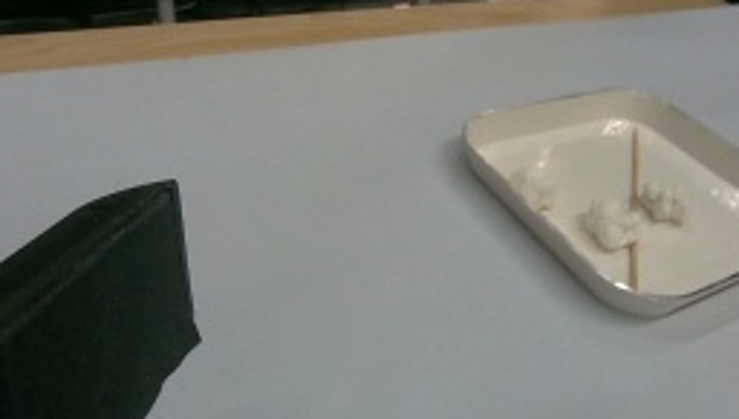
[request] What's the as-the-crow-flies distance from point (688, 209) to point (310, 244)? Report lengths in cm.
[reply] about 19.7 centimeters
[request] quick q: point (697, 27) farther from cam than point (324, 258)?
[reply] yes
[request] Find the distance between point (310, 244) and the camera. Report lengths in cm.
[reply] about 27.9 centimeters
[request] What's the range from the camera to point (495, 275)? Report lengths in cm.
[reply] about 26.9 centimeters
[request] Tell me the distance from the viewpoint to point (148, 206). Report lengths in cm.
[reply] about 8.2 centimeters
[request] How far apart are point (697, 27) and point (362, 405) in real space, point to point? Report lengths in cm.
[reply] about 49.0 centimeters
